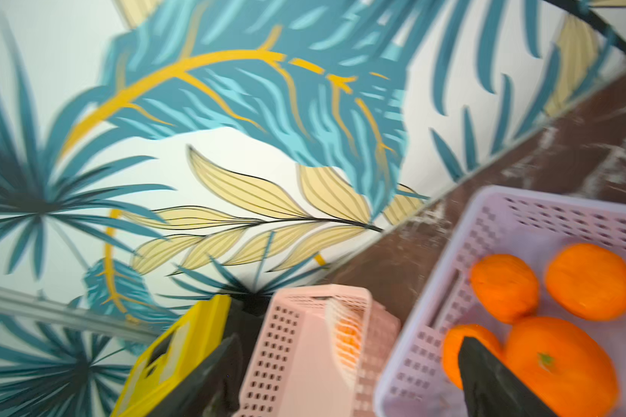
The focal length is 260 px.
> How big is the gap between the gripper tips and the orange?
Measured from the fingertips, the orange is 205mm away.
